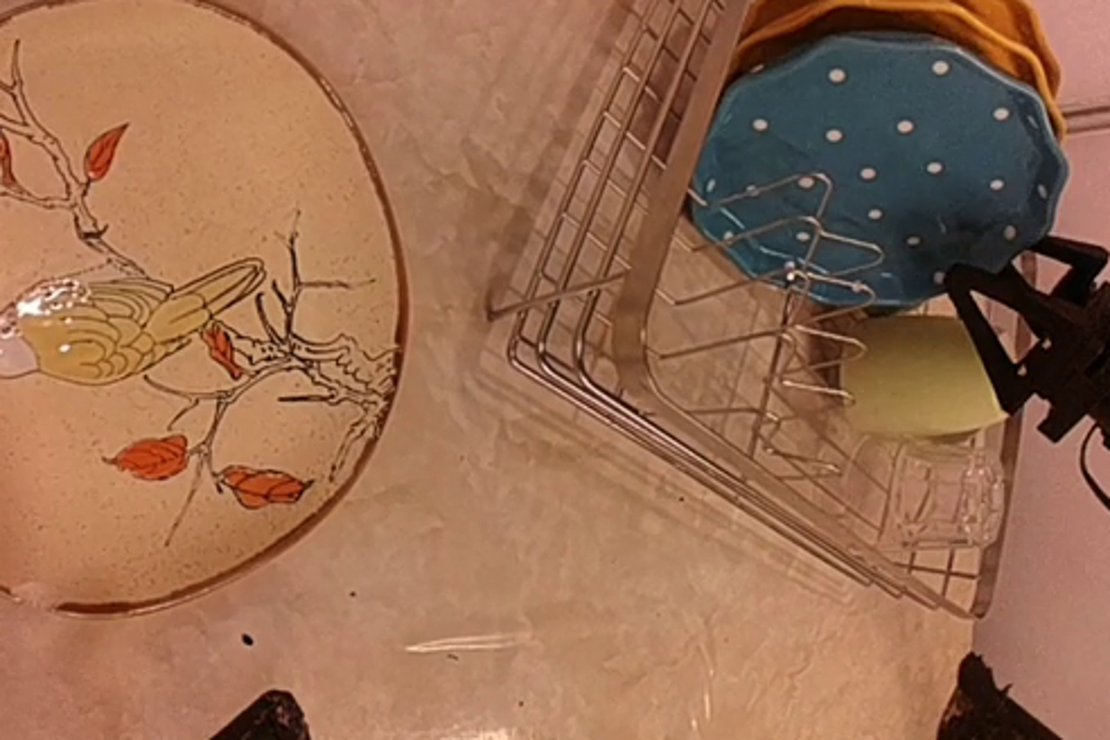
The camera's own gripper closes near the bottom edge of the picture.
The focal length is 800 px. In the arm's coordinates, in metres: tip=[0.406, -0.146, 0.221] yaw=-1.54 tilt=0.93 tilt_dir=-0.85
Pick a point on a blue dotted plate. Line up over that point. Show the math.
Blue dotted plate: at (878, 159)
Going straight down, the gripper lands at: (193, 538)
Gap right in the picture ~ 0.290 m
Gap up in the picture ~ 0.160 m
Picture right, in the arm's axes = (cos(yaw), sin(yaw)) = (cos(-1.54), sin(-1.54)) = (0.031, -1.000)
Picture up, in the arm's axes = (-sin(yaw), cos(yaw)) = (1.000, 0.031)
Move = gap right * picture right + gap up * picture up = 0.290 * (0.031, -1.000) + 0.160 * (1.000, 0.031) = (0.169, -0.285) m
New position = tip + move = (0.406, -0.146) + (0.169, -0.285) = (0.575, -0.431) m
Length of the move = sqrt(0.169**2 + (-0.285)**2) = 0.331 m
Lined up before the move (within 0.02 m)? 0.331 >= 0.02, so no
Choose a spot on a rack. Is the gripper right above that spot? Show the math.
Rack: at (705, 359)
Going straight down, the gripper lands at: (193, 538)
Gap right in the picture ~ 0.283 m
Gap up in the picture ~ 0.065 m
Picture right, in the arm's axes = (cos(yaw), sin(yaw)) = (cos(-1.54), sin(-1.54)) = (0.031, -1.000)
Picture up, in the arm's axes = (-sin(yaw), cos(yaw)) = (1.000, 0.031)
Move = gap right * picture right + gap up * picture up = 0.283 * (0.031, -1.000) + 0.065 * (1.000, 0.031) = (0.074, -0.281) m
New position = tip + move = (0.406, -0.146) + (0.074, -0.281) = (0.480, -0.427) m
Length of the move = sqrt(0.074**2 + (-0.281)**2) = 0.291 m
Lined up (within 0.02 m)? 0.291 >= 0.02, so no
